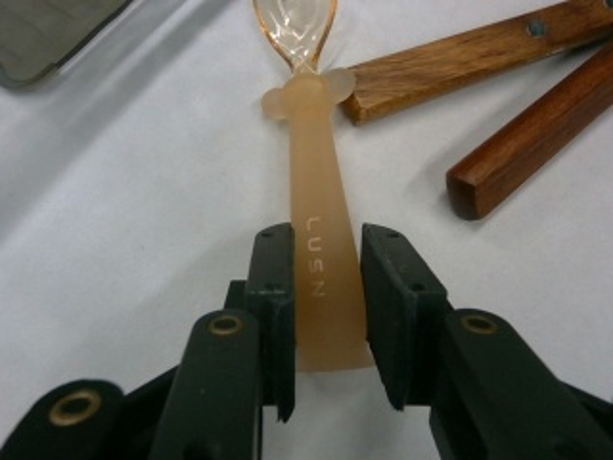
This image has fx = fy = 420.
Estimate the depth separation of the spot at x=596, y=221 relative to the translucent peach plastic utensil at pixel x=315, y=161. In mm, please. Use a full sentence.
The depth gap between the translucent peach plastic utensil at pixel x=315, y=161 and the farther spot at x=596, y=221 is 27 millimeters.
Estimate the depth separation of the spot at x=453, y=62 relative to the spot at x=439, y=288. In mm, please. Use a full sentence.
The depth gap between the spot at x=439, y=288 and the farther spot at x=453, y=62 is 50 millimeters.
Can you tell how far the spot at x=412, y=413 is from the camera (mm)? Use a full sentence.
Relative to the camera, the spot at x=412, y=413 sits at a depth of 105 millimeters.
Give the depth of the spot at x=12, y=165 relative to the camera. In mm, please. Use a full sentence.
From the lens, the spot at x=12, y=165 is about 114 millimeters away.
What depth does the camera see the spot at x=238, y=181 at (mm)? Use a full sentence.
The estimated depth of the spot at x=238, y=181 from the camera is 118 millimeters.
